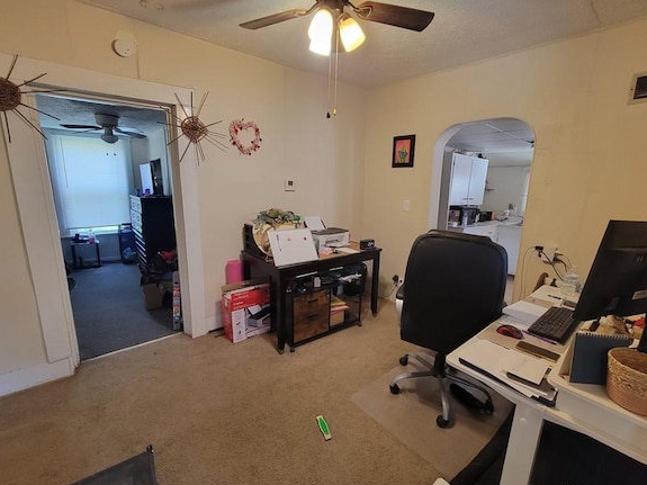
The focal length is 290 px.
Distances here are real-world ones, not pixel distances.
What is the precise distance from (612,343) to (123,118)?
525 cm

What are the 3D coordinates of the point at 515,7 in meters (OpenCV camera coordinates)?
(1.19, -1.45, 1.82)

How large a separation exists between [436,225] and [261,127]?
86.8 inches

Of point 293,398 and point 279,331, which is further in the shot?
point 279,331

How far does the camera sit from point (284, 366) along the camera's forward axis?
2.30 m

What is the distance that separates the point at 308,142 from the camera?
3.23 m

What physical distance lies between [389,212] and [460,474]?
2.65 metres

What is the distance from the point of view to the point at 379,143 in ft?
11.7

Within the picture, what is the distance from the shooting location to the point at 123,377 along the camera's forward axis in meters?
2.15

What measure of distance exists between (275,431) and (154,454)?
63cm

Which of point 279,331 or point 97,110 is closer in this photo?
point 279,331

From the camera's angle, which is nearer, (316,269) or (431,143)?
(316,269)

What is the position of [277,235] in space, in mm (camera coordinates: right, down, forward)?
(-386, -56, 2460)

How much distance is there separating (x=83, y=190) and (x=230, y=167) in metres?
4.11

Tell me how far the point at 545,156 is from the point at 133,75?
127 inches

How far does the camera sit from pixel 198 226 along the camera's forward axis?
2.59 metres

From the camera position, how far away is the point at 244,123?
273 centimetres

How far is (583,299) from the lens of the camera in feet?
3.12

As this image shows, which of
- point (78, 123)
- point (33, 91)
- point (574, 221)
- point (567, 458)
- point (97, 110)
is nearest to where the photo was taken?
point (567, 458)

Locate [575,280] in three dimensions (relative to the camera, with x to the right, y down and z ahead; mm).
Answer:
(1690, 257, 1937)

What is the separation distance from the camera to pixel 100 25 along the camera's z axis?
2.01 m

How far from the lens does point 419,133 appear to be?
317 cm

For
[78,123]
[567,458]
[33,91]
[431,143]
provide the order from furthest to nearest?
[78,123], [431,143], [33,91], [567,458]
